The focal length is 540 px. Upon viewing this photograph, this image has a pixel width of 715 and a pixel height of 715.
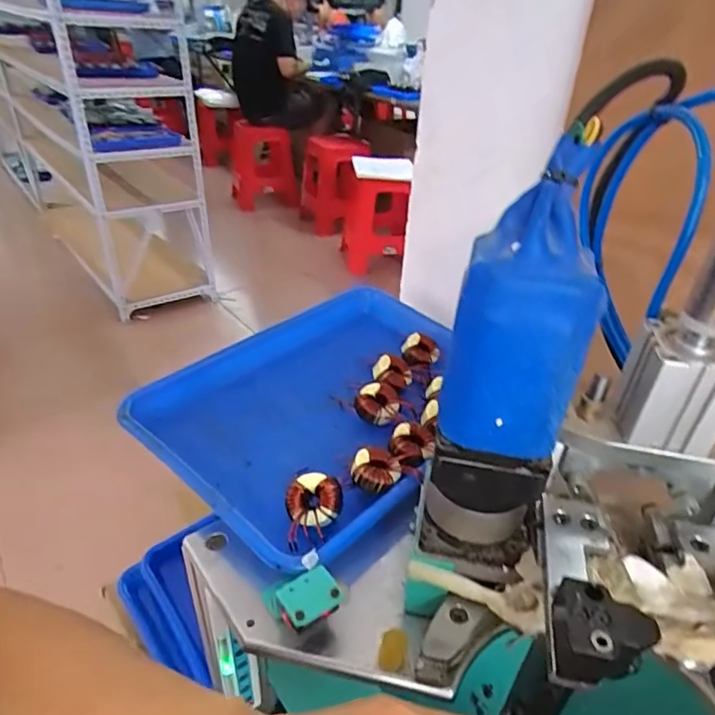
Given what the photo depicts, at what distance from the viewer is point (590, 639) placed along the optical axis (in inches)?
8.49

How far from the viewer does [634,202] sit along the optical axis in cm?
41.7

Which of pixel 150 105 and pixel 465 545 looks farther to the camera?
pixel 150 105

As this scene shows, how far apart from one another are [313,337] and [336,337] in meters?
0.027

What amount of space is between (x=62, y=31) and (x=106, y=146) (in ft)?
1.281

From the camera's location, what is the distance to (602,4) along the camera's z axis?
0.413 metres

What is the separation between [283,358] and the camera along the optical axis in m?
0.593

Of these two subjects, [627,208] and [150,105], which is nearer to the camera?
[627,208]

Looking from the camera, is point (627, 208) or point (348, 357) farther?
point (348, 357)

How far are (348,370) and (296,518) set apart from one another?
219 millimetres

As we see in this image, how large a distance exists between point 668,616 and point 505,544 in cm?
9.4

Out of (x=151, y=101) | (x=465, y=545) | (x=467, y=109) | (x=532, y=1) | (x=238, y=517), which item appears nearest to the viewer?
(x=465, y=545)

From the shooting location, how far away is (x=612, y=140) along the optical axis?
33.2 centimetres

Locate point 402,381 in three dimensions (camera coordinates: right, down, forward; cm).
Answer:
(4.6, 2.5, 54.8)

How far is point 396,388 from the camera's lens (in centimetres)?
53.8

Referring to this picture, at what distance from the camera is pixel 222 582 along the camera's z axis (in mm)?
377

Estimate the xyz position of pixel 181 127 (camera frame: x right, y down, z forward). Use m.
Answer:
(-0.830, -1.081, 2.616)

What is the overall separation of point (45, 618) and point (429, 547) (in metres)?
0.227

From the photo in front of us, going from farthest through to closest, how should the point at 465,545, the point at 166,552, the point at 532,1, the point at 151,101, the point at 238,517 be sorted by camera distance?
1. the point at 151,101
2. the point at 166,552
3. the point at 532,1
4. the point at 238,517
5. the point at 465,545

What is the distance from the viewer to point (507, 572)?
0.314m

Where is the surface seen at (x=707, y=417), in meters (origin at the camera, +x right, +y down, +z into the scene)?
(0.182, 0.031, 0.272)

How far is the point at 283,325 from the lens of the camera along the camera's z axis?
59.6 centimetres

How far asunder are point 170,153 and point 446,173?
1954 mm
